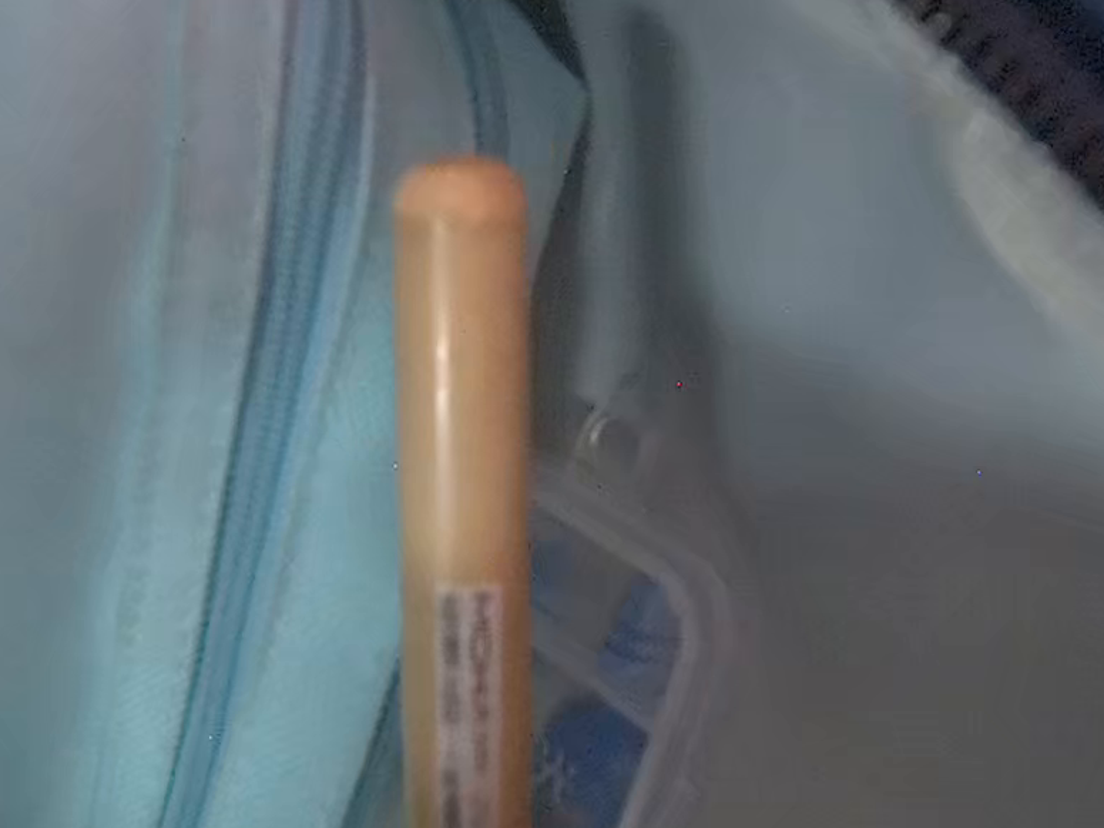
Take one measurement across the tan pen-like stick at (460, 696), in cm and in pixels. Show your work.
Real size ~ 1.1 cm
Edge pixels: (399, 696), (531, 696)
Size in pixels = 531 - 399 = 132 px
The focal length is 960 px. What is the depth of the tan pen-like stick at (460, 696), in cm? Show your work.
Depth = focal length * real size / size in pixels = 960 * 1.1 / 132 = 8.0 cm
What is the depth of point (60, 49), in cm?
9.5
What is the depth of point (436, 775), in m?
0.080
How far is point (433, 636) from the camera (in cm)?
8.0
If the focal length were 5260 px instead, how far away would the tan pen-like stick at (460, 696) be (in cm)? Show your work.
Depth = focal length * real size / size in pixels = 5260 * 1.1 / 132 = 43.8 cm
